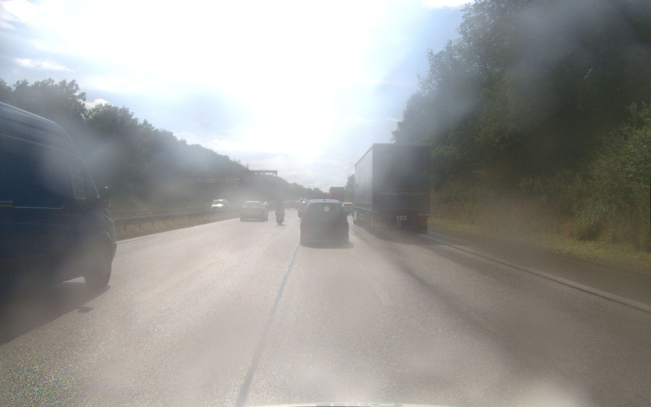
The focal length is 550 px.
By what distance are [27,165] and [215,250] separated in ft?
34.0

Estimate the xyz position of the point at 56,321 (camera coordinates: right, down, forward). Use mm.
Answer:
(-3519, 1482, 7015)

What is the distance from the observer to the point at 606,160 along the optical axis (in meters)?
20.9

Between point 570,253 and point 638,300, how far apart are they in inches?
358

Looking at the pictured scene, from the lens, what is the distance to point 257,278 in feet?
35.6

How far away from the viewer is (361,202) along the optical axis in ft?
103

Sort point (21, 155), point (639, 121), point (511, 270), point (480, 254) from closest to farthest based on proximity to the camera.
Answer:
point (21, 155), point (511, 270), point (480, 254), point (639, 121)

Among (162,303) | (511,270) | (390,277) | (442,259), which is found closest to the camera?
(162,303)

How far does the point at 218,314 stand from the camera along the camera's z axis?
7.49 m

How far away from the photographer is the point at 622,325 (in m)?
6.97

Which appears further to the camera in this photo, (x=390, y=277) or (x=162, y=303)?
(x=390, y=277)

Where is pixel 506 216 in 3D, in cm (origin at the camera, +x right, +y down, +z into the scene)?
(1046, 94, 3266)

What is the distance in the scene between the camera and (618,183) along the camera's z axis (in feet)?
68.4

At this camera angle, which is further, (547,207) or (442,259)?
(547,207)

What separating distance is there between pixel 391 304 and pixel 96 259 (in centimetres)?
482

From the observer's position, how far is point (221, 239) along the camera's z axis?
72.6 feet

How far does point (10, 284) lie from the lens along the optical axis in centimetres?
639

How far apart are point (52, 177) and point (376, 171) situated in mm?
17267

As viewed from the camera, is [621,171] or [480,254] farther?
[621,171]

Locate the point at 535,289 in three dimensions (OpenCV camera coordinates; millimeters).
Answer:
(3680, 1521, 9834)

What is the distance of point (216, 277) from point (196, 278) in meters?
0.40

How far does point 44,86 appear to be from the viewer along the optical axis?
73.3 m

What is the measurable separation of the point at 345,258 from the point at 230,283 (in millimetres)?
5395
